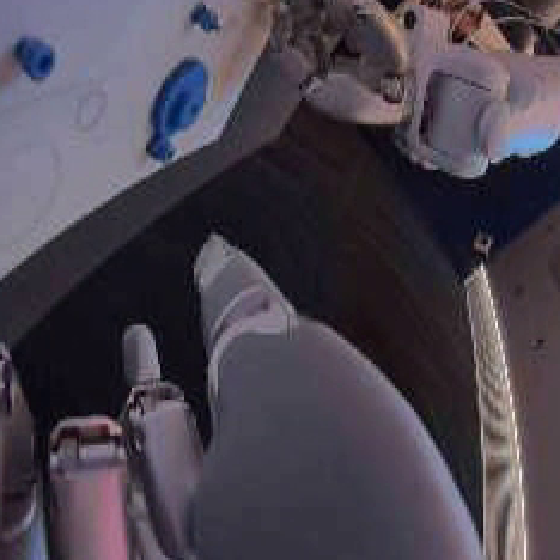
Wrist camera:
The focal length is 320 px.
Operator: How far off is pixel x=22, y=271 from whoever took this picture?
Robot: Its depth is about 21.0 cm.
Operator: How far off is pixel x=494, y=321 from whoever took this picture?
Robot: Its depth is about 198.8 cm.
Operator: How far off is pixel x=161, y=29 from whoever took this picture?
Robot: Its depth is about 19.6 cm.
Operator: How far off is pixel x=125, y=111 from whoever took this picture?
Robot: Its depth is about 21.8 cm.
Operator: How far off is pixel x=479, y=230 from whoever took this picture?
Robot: Its depth is about 242.2 cm.
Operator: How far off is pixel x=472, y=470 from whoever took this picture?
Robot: Its depth is about 126.7 cm.
